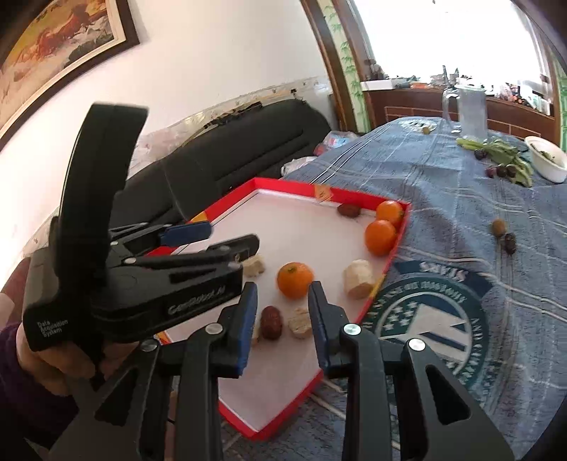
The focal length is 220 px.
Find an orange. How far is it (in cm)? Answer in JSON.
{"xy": [294, 279], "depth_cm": 17.4}
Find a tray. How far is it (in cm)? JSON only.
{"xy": [296, 226], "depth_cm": 27.6}
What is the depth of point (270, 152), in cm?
107.9
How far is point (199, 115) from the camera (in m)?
1.04
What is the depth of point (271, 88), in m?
1.23
